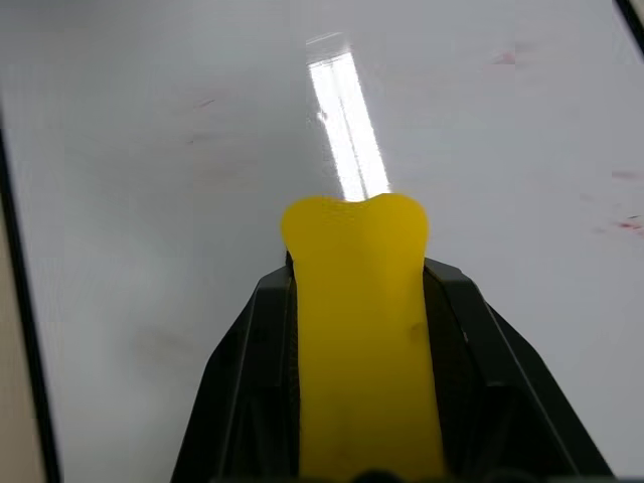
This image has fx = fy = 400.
How far does the camera sit from pixel [348, 363] in millimetres? Format: JSON
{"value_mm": 73}
Which one is more distant from the lens: pixel [362, 263] or pixel [542, 368]? Format: JSON
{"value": "pixel [362, 263]"}
So how far away from us is pixel [271, 310] in this picture in millimetres? Format: JSON
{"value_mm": 73}
What is the distance between the camera and pixel [472, 465] in millimetres? Format: JSON
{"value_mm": 61}
Is pixel [335, 265] more than 100 millimeters from where the picture was taken? Format: JSON
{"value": false}
Distance of pixel [351, 404] from the lens in millimetres? Format: JSON
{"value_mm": 71}
I need the actual distance from pixel [271, 310] to pixel [472, 465], not the on-screen one. Measure in millimetres. Format: JSON
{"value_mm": 41}
